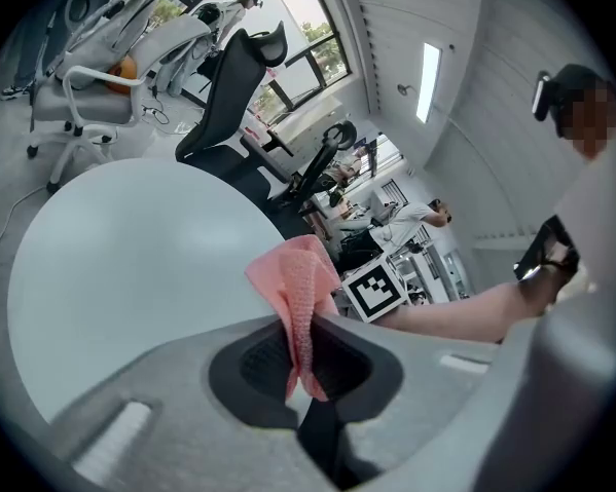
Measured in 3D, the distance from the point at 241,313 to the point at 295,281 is 16 cm.
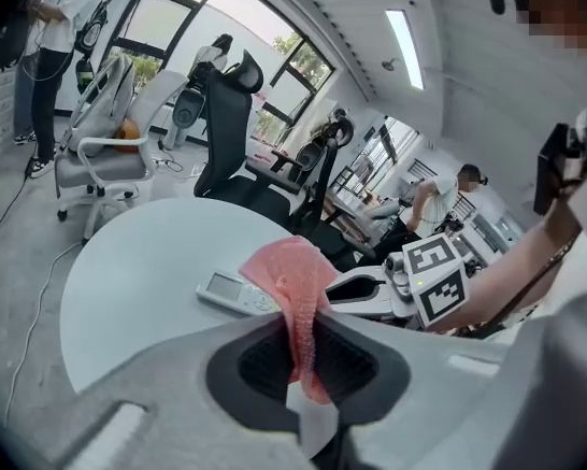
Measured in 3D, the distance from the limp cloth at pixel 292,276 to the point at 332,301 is 14 cm.
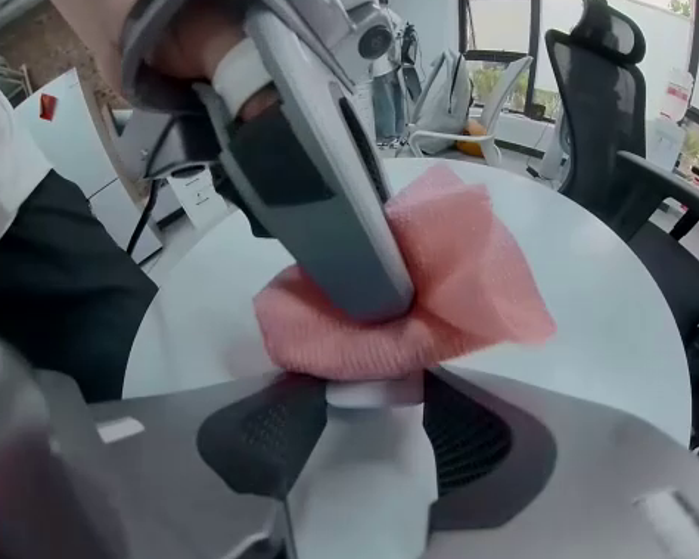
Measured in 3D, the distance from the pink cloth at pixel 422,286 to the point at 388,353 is 3 cm.
